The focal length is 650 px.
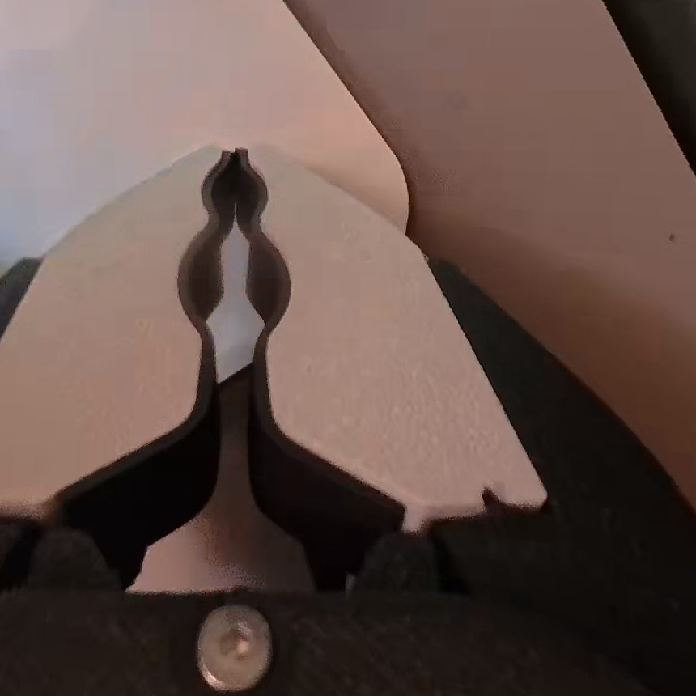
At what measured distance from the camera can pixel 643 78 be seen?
0.135 meters

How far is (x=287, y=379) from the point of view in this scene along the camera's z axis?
80 millimetres

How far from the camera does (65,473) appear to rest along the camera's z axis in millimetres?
67

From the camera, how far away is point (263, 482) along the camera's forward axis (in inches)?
3.20

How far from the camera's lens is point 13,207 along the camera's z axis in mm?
146

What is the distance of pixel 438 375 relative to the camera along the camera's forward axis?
3.29 inches
